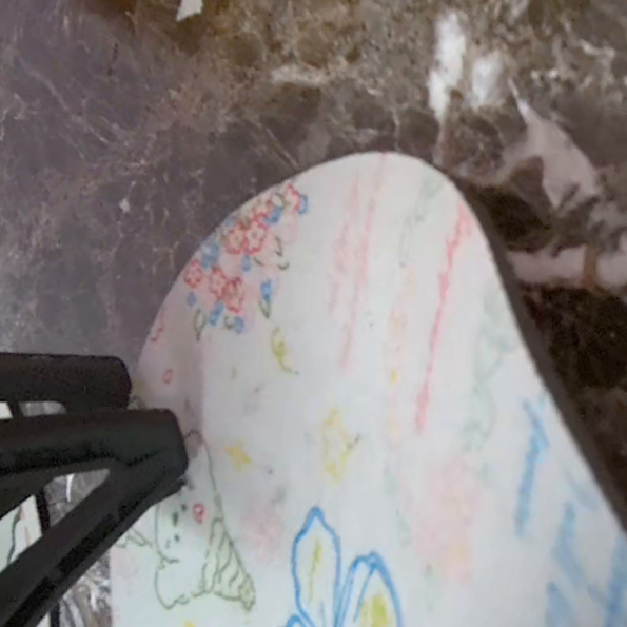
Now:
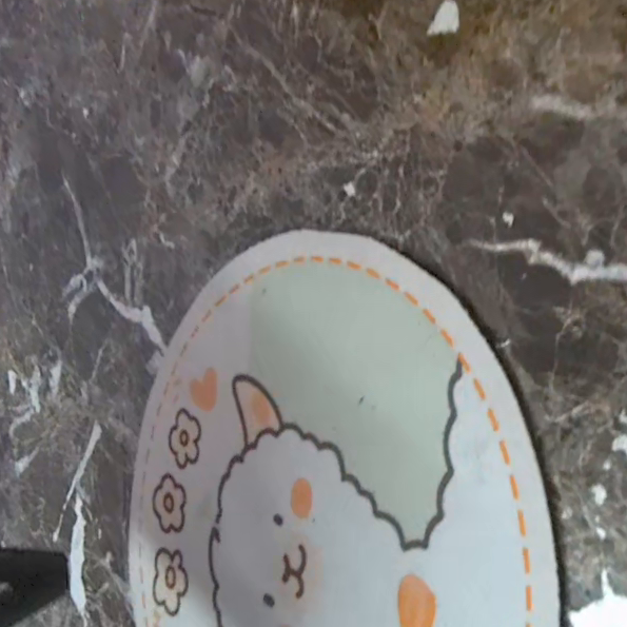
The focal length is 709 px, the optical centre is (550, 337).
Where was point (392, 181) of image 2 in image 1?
[159, 190]
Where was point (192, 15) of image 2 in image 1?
out of view
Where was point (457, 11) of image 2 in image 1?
out of view
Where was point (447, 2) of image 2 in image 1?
out of view
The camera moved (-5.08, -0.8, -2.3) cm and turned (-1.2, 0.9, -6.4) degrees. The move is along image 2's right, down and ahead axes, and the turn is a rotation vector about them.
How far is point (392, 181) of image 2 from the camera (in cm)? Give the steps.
In image 1: (159, 190)
Lens distortion: small, but non-square pixels can throw off triangulation
Depth ≈ 19.5 cm
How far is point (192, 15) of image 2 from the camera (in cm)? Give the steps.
In image 1: out of view, so can't triangulate
Depth ≈ 24.8 cm
